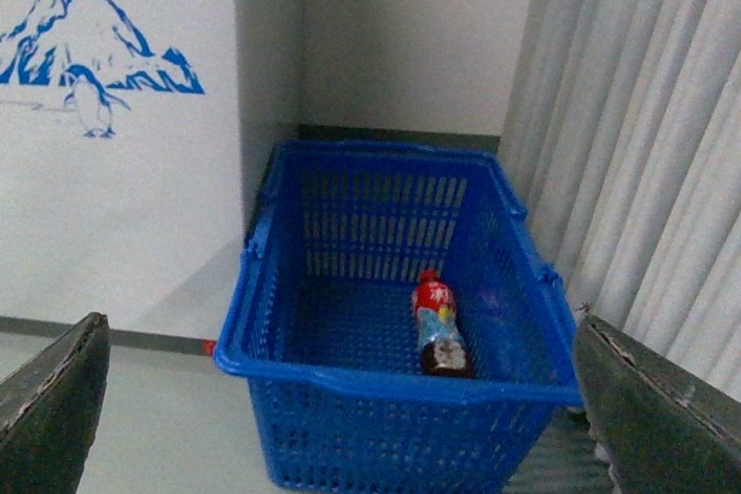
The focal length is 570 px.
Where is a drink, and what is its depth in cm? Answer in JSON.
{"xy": [440, 322], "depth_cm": 78.2}
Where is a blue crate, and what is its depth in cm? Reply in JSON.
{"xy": [397, 432], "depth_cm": 57.1}
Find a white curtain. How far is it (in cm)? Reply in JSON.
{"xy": [646, 103], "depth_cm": 57.7}
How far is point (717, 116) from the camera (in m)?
0.48
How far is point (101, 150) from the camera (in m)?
0.63
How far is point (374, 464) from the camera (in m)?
0.61
